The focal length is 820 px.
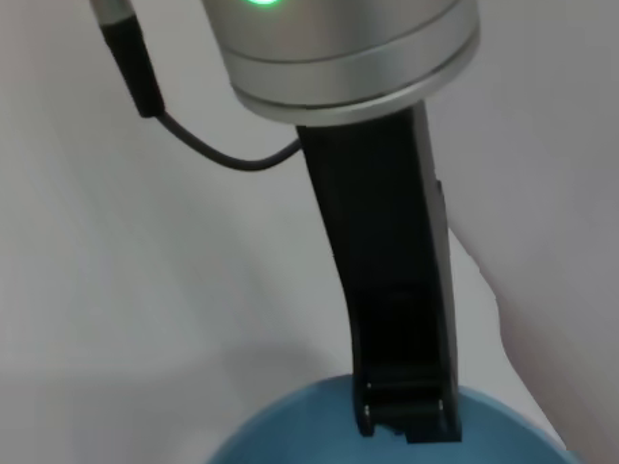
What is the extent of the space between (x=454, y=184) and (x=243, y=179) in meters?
0.150

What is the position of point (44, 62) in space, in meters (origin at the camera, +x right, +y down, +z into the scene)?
(-0.181, -0.116, 0.566)

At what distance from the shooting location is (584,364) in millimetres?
502

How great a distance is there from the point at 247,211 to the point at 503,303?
183 mm

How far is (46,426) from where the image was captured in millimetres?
394

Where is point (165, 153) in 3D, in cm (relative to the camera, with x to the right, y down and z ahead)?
(-9.5, -5.2, 54.6)

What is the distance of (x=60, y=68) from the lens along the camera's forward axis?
22.33 inches

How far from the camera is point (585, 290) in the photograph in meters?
0.492

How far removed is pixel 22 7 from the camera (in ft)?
1.963

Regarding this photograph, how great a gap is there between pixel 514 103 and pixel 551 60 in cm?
4.1

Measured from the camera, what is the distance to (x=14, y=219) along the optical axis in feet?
1.540

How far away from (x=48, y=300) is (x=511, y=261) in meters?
0.291

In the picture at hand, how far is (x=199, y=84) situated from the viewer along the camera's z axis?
608 millimetres

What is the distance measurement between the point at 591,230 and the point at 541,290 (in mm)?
58

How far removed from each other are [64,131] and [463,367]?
0.293m

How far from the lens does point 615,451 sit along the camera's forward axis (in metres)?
0.492

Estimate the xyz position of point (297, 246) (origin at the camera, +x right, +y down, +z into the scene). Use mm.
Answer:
(-8, 10, 529)

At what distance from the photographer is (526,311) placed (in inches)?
21.14

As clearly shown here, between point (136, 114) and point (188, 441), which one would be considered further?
point (136, 114)
